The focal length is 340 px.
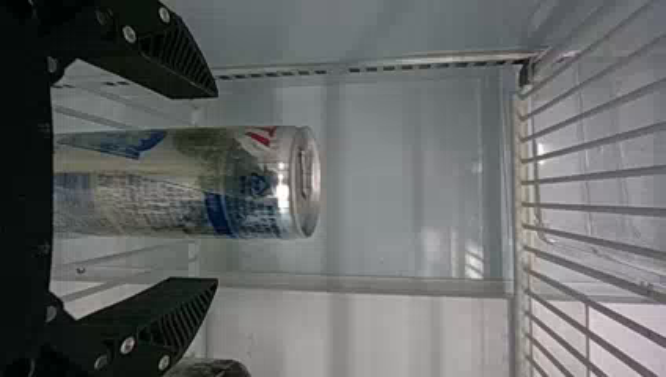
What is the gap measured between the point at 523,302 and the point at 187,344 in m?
0.238

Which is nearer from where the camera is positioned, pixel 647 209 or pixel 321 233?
pixel 647 209

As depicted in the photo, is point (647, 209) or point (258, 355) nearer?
point (647, 209)

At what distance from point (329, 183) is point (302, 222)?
0.163 metres

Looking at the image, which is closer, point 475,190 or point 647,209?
point 647,209

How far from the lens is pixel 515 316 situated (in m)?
0.267

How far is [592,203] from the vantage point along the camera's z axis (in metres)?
0.187

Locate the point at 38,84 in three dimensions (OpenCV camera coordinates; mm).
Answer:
(-68, -23, 76)

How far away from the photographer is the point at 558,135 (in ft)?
0.721

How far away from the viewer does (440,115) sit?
0.292m

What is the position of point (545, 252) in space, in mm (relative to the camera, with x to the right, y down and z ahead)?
(144, 45, 235)

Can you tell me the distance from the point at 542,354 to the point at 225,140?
254 mm

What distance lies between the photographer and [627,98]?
0.154m

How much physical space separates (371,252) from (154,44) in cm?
23.1

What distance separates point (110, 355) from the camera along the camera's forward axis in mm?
98

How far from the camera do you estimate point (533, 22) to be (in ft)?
0.692

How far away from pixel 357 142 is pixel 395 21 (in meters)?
0.115

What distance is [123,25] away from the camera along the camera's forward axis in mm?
112

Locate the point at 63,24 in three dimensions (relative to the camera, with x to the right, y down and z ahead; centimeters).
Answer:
(-7.5, -4.4, 9.2)

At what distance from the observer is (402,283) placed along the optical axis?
30.1cm

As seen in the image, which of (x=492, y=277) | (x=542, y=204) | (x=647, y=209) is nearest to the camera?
(x=647, y=209)

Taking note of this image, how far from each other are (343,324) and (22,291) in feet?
0.821

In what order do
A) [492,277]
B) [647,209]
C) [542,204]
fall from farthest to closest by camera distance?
[492,277], [542,204], [647,209]
